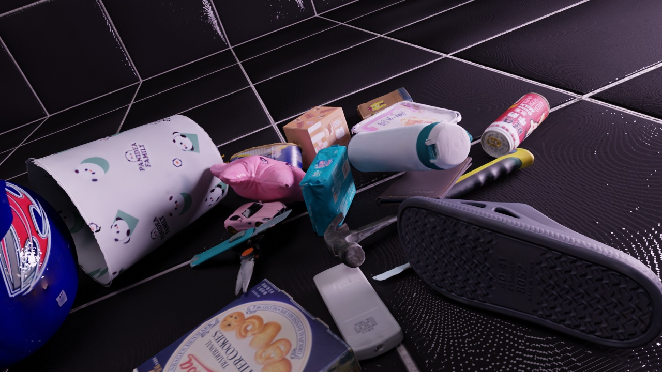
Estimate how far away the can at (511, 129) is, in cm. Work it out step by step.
Edges: (485, 152), (545, 98)
True size parallel to the image plane ~ 13.0 cm
Apparent size = sqrt((545 - 485)**2 + (152 - 98)**2) = 81 px
Focal length ~ 470 px
Depth = focal length * true size / apparent size = 470 * 13.0 / 81 = 75.4 cm
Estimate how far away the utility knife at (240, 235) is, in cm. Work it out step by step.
Edges: (190, 263), (290, 213)
True size parallel to the image plane ~ 16.5 cm
Apparent size = sqrt((290 - 190)**2 + (263 - 213)**2) = 112 px
Depth = focal length * true size / apparent size = 470 * 16.5 / 112 = 69.2 cm
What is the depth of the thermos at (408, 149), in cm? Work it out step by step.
Edges: (347, 150), (470, 144)
True size parallel to the image plane ~ 17.8 cm
Apparent size = sqrt((470 - 347)**2 + (150 - 144)**2) = 123 px
Depth = focal length * true size / apparent size = 470 * 17.8 / 123 = 68.0 cm
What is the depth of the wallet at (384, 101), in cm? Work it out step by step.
Edges: (358, 112), (408, 93)
True size parallel to the image plane ~ 11.8 cm
Apparent size = sqrt((408 - 358)**2 + (112 - 93)**2) = 53 px
Depth = focal length * true size / apparent size = 470 * 11.8 / 53 = 104.6 cm
